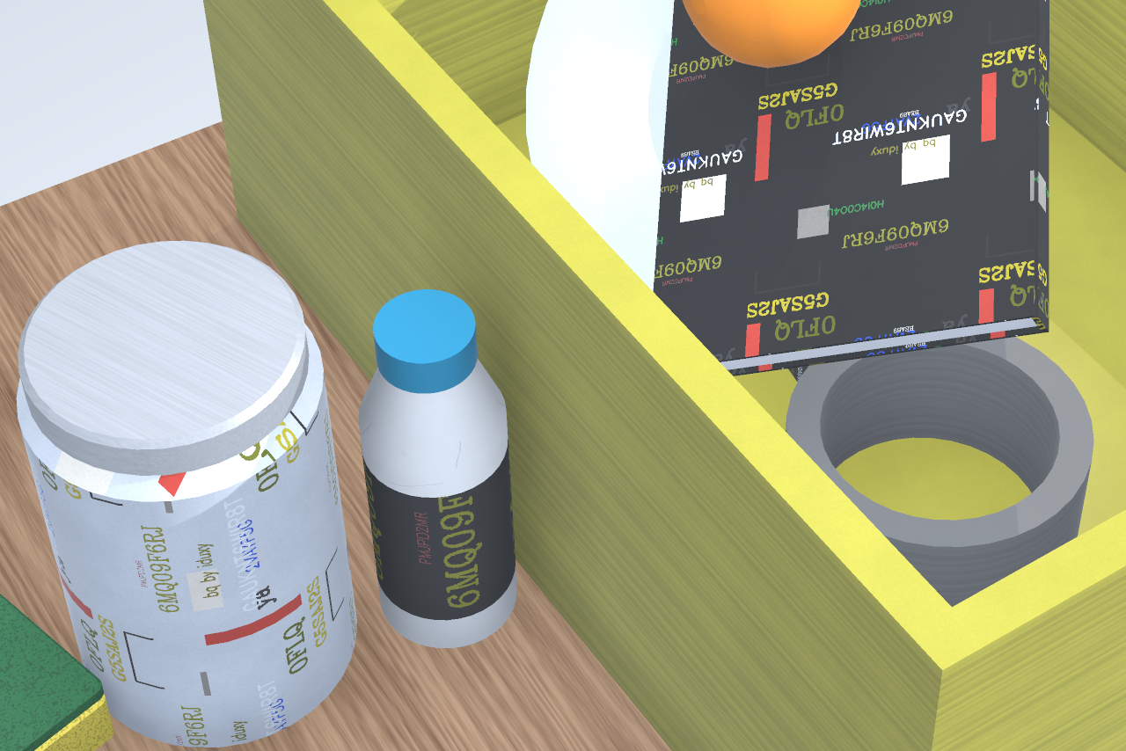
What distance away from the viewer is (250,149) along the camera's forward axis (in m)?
0.942

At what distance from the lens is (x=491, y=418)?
79.5 centimetres

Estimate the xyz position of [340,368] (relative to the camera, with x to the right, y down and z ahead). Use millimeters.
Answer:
(-79, -3, 939)

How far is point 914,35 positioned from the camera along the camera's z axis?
2.787ft

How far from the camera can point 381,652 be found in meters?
0.854

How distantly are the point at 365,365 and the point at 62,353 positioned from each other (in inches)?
7.78

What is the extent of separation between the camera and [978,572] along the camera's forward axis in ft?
2.701

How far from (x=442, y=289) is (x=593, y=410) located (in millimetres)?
90

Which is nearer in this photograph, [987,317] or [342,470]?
[987,317]

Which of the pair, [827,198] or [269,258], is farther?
[269,258]

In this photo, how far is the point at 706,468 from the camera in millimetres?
707

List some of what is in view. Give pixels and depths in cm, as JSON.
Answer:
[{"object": "jar", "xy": [190, 490], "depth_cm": 73.6}]

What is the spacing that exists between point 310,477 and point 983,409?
246mm

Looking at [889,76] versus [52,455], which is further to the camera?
[889,76]

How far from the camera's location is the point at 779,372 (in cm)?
92.9

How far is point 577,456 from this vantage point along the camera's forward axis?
0.788 m

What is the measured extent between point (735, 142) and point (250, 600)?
223 mm

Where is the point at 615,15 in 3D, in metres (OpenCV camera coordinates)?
(0.019, -0.128, 0.943)
